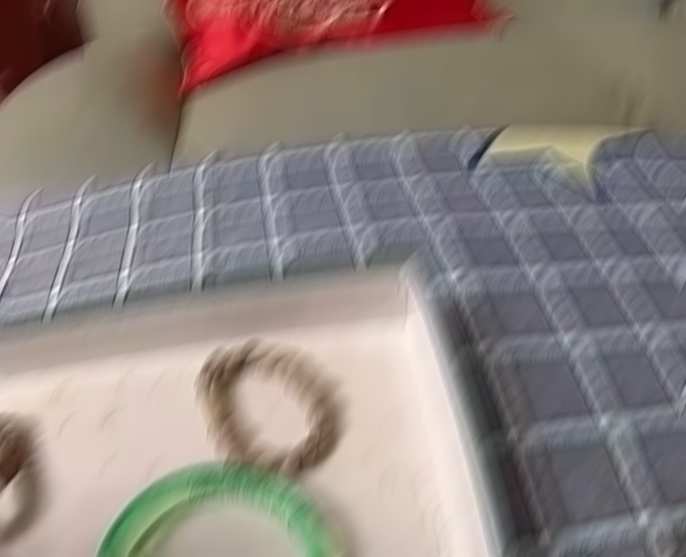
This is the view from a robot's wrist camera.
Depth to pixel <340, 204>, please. Around 13.4 inches.
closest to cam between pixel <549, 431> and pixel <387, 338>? Pixel <549, 431>.
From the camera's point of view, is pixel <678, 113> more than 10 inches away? Yes.
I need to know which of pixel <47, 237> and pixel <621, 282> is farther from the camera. Pixel <47, 237>.
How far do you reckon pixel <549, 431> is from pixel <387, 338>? Around 2.9 inches.
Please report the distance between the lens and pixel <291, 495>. Around 7.7 inches.
